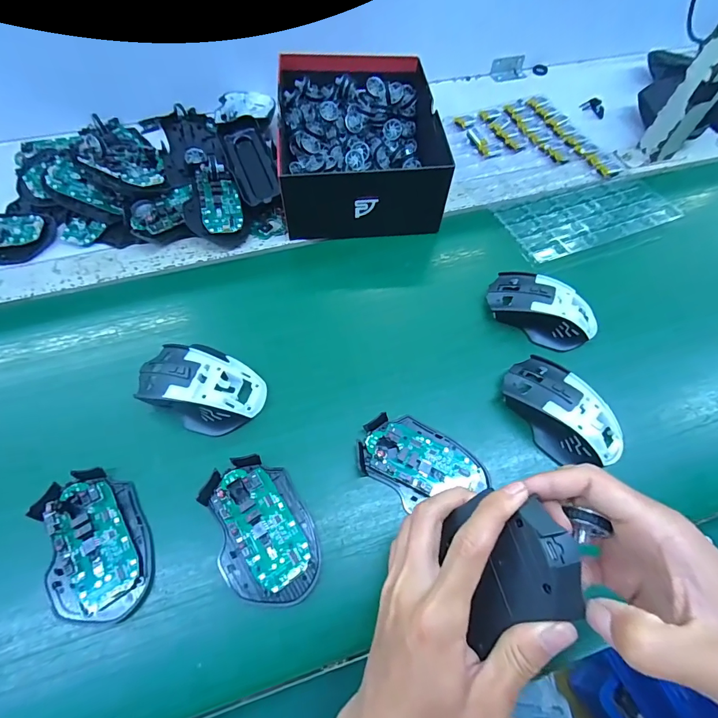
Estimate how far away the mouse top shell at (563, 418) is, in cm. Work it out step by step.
Edge pixels: (512, 365), (612, 465)
True size ≈ 12.9 cm
Apparent size = sqrt((612 - 512)^2 + (465 - 365)^2) = 141 px
Focal length ≈ 400 px
Depth = focal length * true size / apparent size = 400 * 12.9 / 141 = 36.6 cm
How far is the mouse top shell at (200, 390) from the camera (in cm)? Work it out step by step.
Edge pixels: (152, 358), (253, 418)
True size ≈ 10.8 cm
Apparent size = sqrt((253 - 152)^2 + (418 - 358)^2) = 117 px
Depth = focal length * true size / apparent size = 400 * 10.8 / 117 = 36.9 cm
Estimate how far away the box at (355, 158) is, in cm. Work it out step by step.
Edge pixels: (365, 55), (365, 237)
True size ≈ 23.5 cm
Apparent size = 237 - 55 = 182 px
Depth = focal length * true size / apparent size = 400 * 23.5 / 182 = 51.6 cm
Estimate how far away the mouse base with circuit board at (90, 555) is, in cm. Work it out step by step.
Edge pixels: (91, 468), (91, 623)
True size ≈ 12.0 cm
Apparent size = 623 - 468 = 155 px
Depth = focal length * true size / apparent size = 400 * 12.0 / 155 = 31.0 cm
